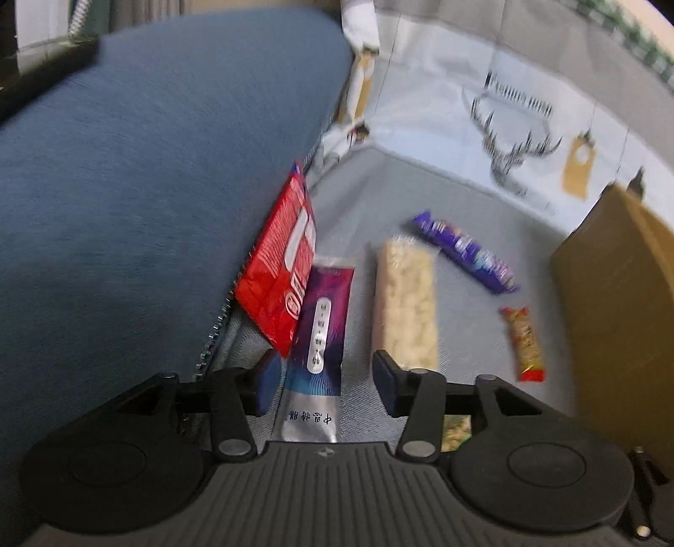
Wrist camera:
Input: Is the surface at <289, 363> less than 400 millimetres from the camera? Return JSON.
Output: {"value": true}
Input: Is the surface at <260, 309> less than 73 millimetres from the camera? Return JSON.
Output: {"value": false}
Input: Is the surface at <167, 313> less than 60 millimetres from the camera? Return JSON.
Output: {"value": false}
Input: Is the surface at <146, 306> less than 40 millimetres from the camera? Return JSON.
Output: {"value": false}
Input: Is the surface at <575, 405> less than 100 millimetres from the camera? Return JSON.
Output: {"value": false}
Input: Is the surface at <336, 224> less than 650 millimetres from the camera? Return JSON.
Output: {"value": true}
